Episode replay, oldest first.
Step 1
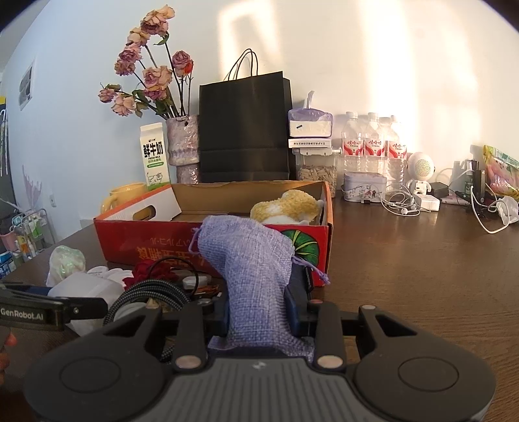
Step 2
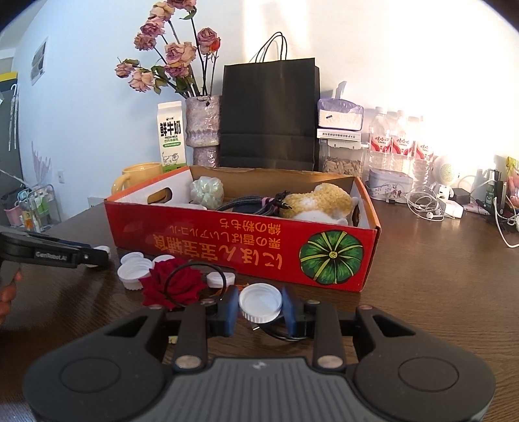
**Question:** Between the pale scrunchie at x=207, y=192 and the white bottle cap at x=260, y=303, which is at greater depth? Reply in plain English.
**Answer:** Probably the pale scrunchie.

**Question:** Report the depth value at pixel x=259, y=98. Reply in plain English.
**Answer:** The camera is 53.9 cm from pixel x=259, y=98.

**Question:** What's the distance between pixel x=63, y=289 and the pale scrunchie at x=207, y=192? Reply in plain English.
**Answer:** 28.4 cm

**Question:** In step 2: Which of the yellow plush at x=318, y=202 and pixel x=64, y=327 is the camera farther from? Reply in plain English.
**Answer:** My answer is the yellow plush at x=318, y=202.

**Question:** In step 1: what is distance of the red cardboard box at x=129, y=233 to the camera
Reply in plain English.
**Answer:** 28.3 cm from the camera.

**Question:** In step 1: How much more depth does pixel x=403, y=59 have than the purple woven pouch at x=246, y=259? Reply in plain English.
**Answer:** Approximately 32.9 cm.

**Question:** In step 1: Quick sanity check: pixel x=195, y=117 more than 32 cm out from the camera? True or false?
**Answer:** true

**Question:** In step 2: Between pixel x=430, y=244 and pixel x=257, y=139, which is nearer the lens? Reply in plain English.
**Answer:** That would be pixel x=430, y=244.

